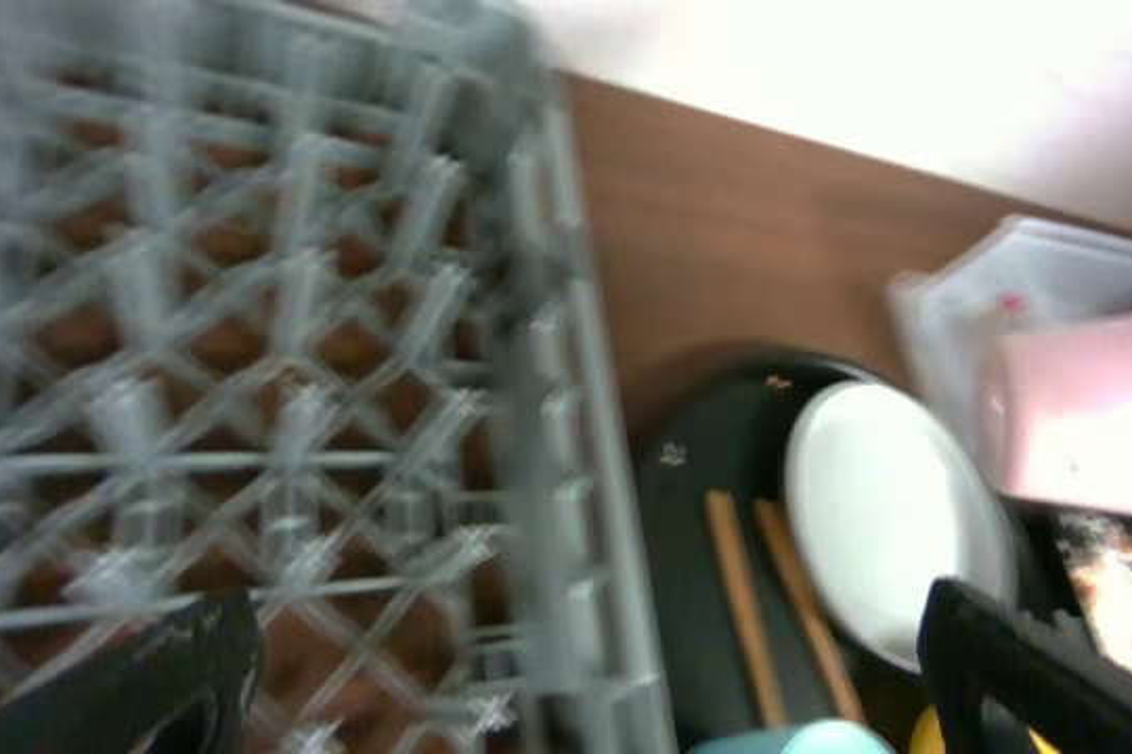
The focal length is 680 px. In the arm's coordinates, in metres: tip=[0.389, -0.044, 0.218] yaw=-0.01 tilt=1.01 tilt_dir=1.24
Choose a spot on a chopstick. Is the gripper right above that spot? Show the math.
Chopstick: pixel (730, 551)
Spot straight below the gripper: (347, 687)
Offset right in the picture: about 0.197 m
Offset up in the picture: about 0.077 m
Picture right, in the arm's axes = (cos(yaw), sin(yaw)) = (cos(-0.01), sin(-0.01)) = (1.000, -0.010)
Picture up, in the arm's axes = (-sin(yaw), cos(yaw)) = (0.010, 1.000)
Move = offset right * picture right + offset up * picture up = 0.197 * (1.000, -0.010) + 0.077 * (0.010, 1.000) = (0.198, 0.075) m
New position = tip + move = (0.389, -0.044) + (0.198, 0.075) = (0.587, 0.031) m
Length of the move = sqrt(0.198^2 + 0.075^2) = 0.212 m
Lined up (within 0.02 m)? 0.212 >= 0.02, so no
